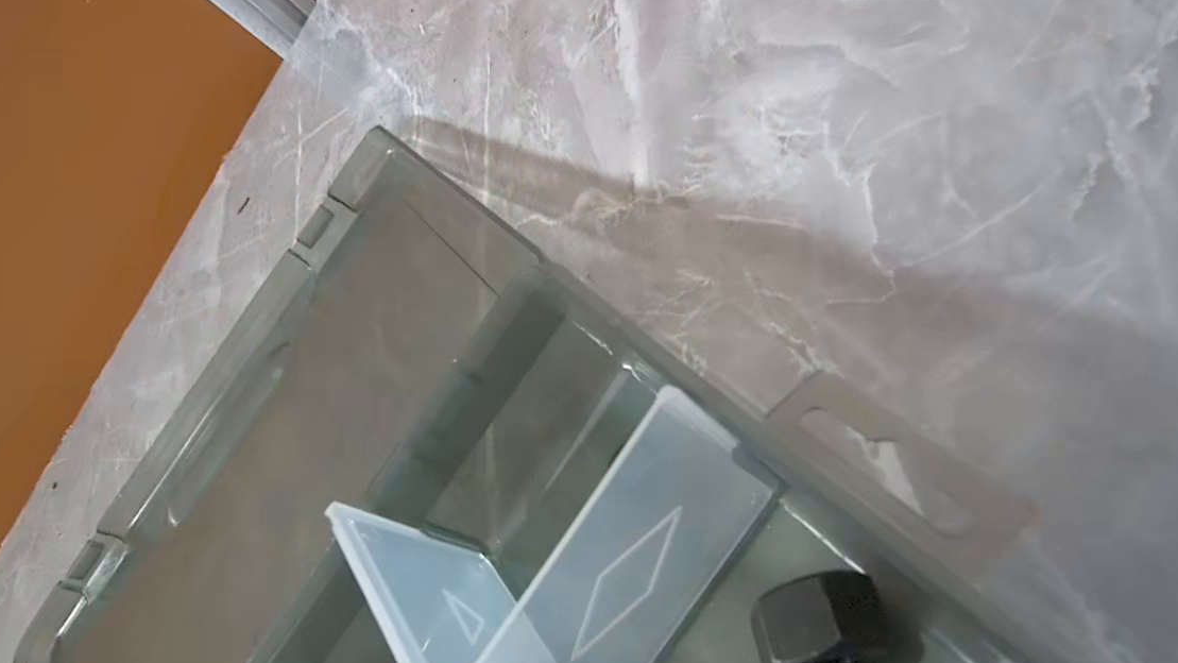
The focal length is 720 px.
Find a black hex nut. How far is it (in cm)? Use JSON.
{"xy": [821, 616], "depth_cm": 13.0}
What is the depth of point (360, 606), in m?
0.194
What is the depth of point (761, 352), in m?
0.189
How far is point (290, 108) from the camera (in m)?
0.454
